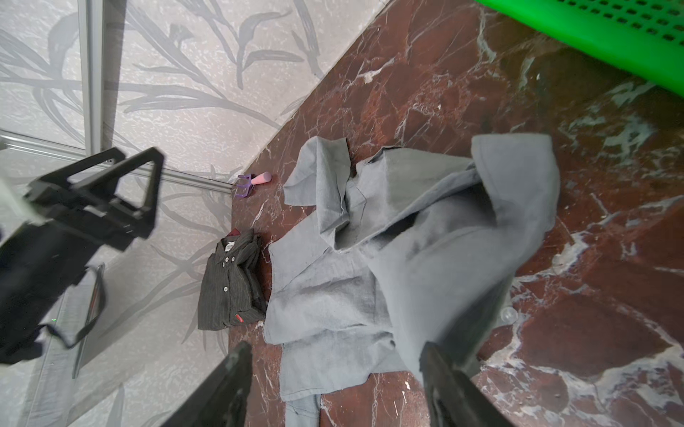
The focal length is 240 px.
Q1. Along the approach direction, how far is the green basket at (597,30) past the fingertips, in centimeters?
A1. About 11.7 cm

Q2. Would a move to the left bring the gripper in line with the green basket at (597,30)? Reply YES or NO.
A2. NO

